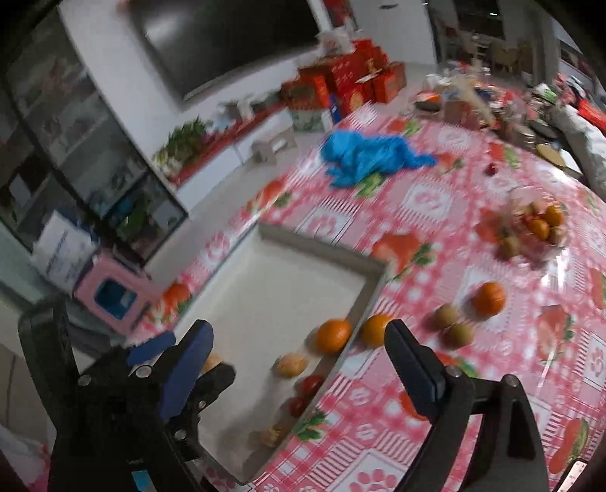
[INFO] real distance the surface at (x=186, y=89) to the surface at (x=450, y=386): 1.872 m
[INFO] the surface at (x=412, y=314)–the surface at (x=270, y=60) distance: 2.366 m
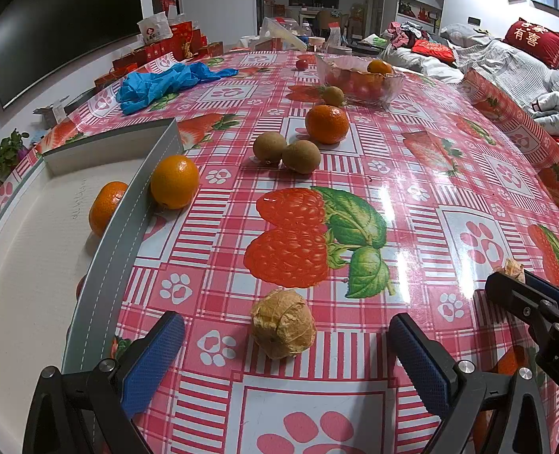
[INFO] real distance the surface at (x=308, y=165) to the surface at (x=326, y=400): 0.146 m
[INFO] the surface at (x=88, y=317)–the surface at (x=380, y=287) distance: 0.150 m
